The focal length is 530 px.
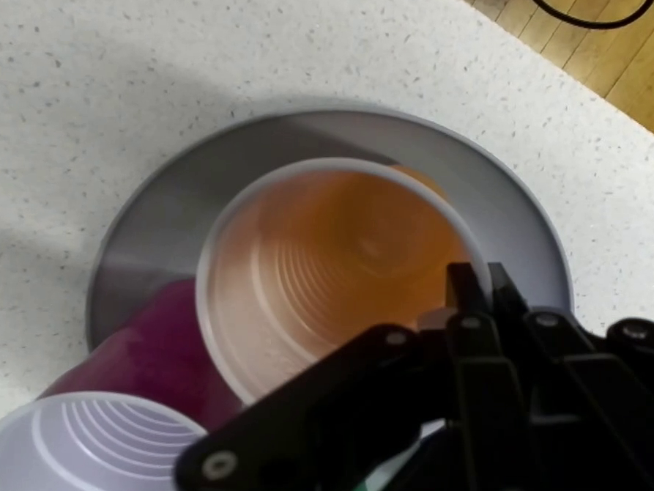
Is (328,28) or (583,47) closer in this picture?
(328,28)

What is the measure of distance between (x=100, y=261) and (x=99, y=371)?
0.094 m

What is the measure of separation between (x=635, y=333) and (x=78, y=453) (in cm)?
22.6

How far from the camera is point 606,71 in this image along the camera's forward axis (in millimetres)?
1060

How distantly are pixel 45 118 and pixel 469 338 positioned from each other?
0.238m

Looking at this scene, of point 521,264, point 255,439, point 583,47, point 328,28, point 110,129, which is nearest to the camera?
point 255,439

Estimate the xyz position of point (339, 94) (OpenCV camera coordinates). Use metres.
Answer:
(0.006, -0.074, 0.260)

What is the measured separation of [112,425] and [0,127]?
0.150 meters

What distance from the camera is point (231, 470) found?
3.39 inches

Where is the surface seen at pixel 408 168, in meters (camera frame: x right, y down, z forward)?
(0.041, -0.039, 0.268)

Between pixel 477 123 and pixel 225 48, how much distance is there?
0.126m

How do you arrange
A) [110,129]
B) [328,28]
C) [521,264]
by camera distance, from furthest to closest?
[521,264]
[110,129]
[328,28]

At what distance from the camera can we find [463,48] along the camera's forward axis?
25.0cm

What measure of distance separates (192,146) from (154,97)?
0.106ft

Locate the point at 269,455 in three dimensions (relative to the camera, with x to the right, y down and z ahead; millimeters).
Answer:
(-9, 34, 88)

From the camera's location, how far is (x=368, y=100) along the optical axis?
261 mm

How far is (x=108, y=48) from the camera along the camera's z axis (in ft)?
0.836

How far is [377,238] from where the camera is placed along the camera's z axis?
24.9 centimetres

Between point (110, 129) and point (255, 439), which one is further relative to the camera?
point (110, 129)

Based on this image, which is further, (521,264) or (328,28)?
(521,264)

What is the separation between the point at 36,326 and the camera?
31.3cm

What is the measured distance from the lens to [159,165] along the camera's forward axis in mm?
276

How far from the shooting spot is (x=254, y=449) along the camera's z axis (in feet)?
0.295
